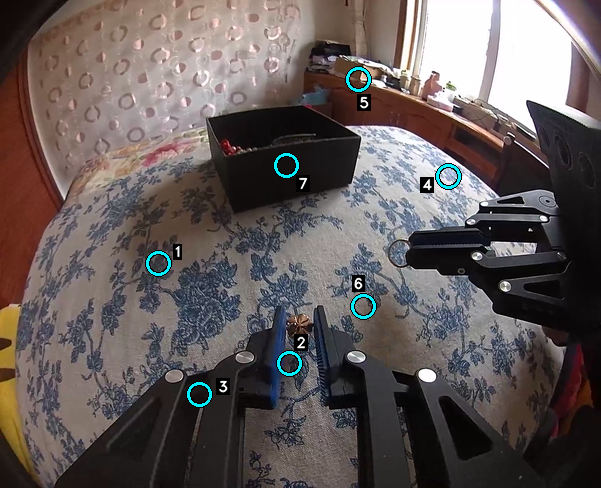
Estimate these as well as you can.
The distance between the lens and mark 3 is 2.5 inches.
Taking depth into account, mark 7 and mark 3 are 6.7 inches apart.
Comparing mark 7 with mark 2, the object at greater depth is mark 7.
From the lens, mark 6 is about 5.7 inches away.
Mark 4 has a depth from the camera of 11.1 inches.
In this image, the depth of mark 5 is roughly 51.6 inches.
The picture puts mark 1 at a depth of 6.2 inches.
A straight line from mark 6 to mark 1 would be 6.2 inches long.
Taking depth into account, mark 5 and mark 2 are 73.5 inches apart.
